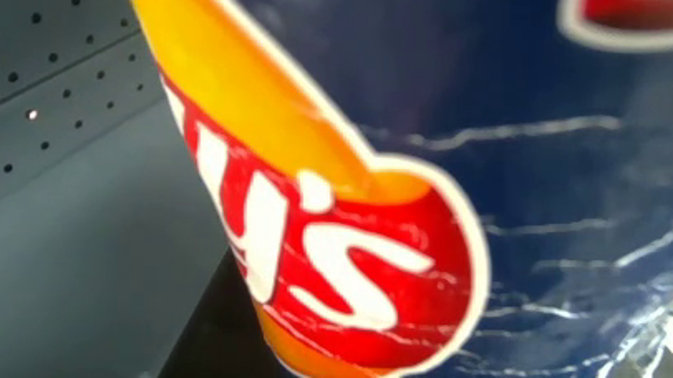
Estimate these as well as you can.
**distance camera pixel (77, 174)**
Approx. 353 mm.

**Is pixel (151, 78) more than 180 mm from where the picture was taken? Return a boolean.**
True

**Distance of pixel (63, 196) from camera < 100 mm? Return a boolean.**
False

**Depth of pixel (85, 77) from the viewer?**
Approx. 340 mm.

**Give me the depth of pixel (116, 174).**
Approx. 358 mm.

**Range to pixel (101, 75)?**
Approx. 350 mm.

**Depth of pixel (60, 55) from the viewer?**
Approx. 320 mm.

